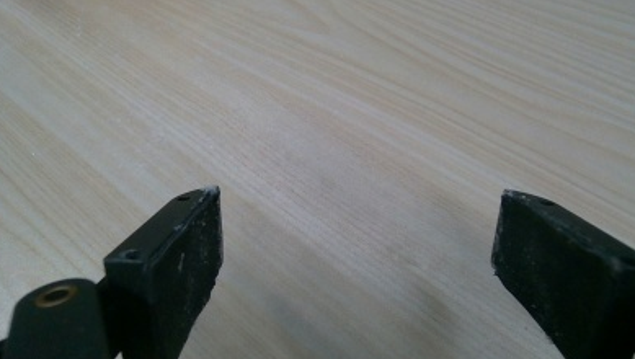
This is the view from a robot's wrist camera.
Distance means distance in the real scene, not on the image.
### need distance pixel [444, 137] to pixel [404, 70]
1.8 in

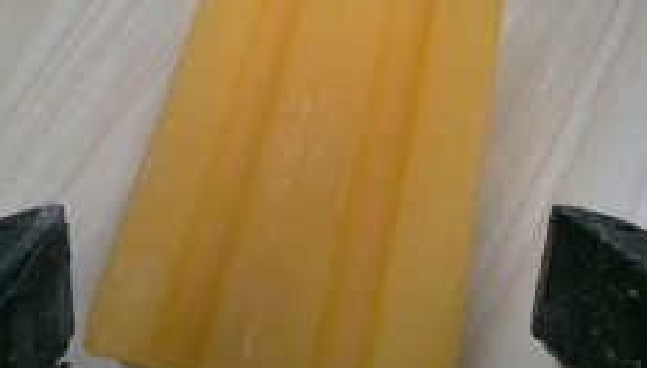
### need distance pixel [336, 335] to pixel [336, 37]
2.6 in

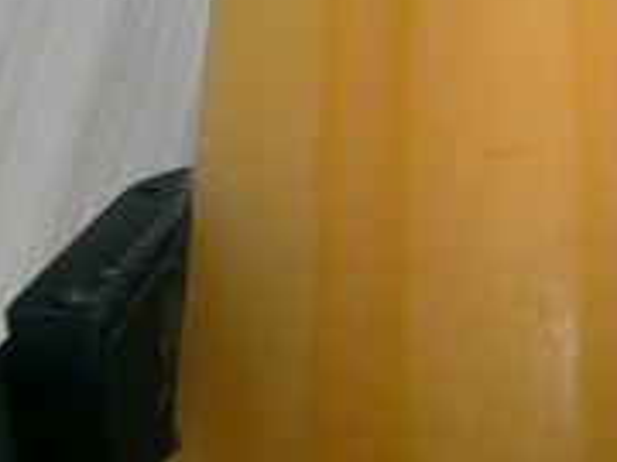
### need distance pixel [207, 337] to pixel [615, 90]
2.0 in

